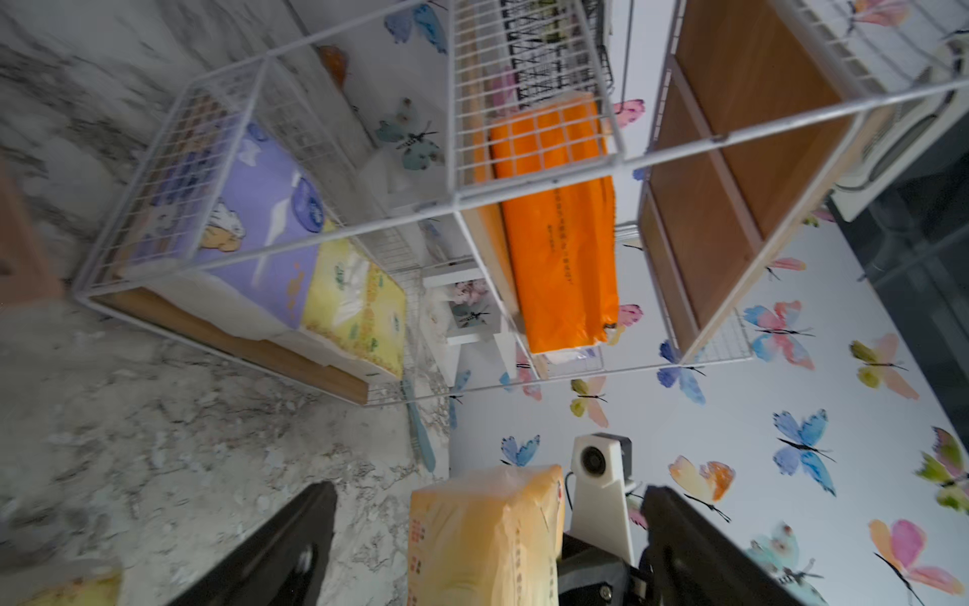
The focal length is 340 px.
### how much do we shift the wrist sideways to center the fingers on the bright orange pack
65 mm to the right

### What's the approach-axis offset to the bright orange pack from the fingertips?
202 mm

